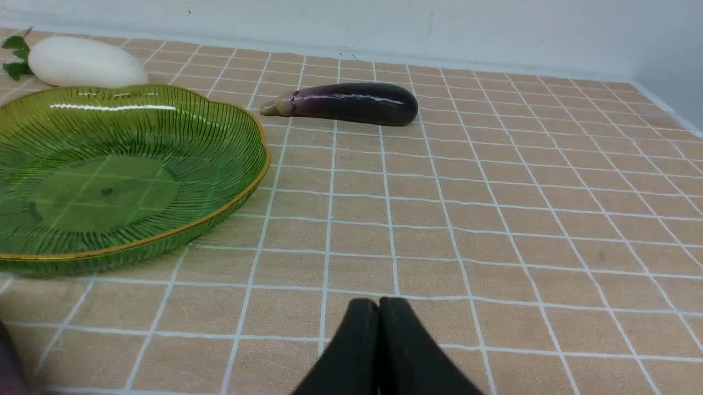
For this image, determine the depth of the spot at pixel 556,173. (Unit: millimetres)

488 mm.

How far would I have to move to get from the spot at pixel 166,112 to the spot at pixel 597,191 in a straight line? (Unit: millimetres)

403 mm.

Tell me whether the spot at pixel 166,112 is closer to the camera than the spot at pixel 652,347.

Nope.

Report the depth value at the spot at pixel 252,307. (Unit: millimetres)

306 mm.

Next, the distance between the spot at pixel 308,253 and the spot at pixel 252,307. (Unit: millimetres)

62 mm.

